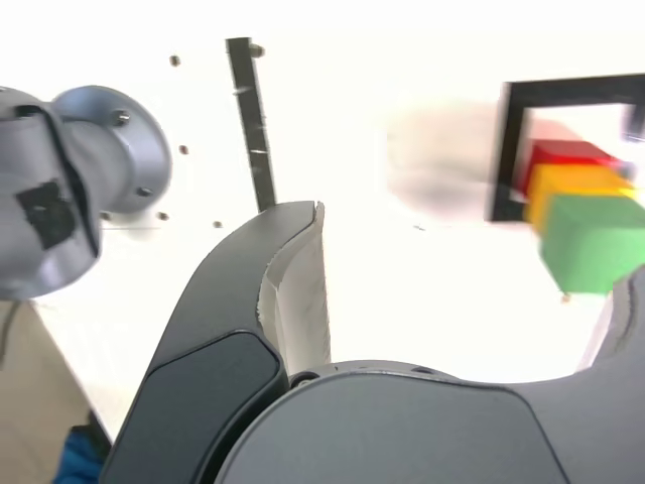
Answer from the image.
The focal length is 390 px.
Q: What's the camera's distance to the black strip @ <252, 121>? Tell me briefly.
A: About 30.1 cm from the camera.
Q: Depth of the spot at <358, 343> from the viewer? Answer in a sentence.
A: The depth is 40.2 cm.
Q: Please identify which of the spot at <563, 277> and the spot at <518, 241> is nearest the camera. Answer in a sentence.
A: The spot at <563, 277> is closer.
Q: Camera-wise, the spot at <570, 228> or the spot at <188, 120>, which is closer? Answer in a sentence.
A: That would be the spot at <570, 228>.
